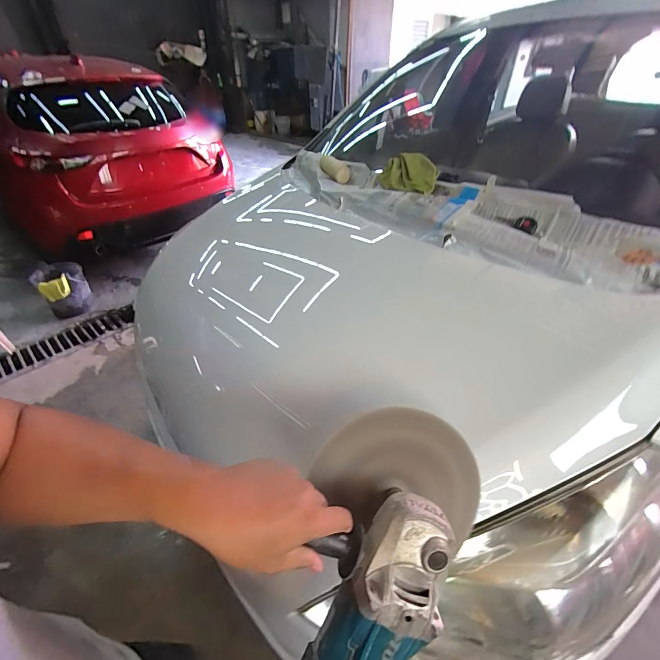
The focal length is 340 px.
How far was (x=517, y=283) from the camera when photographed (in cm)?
72.4

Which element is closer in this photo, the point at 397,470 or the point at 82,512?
the point at 82,512

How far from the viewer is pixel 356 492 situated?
420mm

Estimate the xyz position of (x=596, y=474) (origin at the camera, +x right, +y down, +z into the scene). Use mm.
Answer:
(372, 201, 469)

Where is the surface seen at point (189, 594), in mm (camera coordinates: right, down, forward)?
(-517, 969, 1239)

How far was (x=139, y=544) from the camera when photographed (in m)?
1.305

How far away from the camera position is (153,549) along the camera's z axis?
1.306m

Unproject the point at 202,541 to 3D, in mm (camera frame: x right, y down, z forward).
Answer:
(-106, 176, 281)

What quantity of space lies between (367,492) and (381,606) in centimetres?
12.2

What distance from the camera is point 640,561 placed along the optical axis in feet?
1.599

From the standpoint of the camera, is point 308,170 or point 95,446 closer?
point 95,446

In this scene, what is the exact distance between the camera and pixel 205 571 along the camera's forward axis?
4.226 feet

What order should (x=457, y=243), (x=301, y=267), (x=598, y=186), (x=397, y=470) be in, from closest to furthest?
(x=397, y=470) < (x=457, y=243) < (x=598, y=186) < (x=301, y=267)

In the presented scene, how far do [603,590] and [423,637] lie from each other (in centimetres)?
36.0

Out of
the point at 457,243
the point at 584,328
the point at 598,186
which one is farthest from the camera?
the point at 598,186

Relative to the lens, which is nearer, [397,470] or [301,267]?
[397,470]

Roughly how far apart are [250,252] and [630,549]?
6.115 feet

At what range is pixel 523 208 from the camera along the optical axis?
0.792m

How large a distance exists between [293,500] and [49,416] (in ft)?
0.814

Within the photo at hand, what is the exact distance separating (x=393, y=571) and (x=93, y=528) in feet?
4.815

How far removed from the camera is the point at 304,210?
1.850m

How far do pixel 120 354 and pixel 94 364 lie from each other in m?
0.164

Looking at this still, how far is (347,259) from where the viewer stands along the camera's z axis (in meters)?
1.912
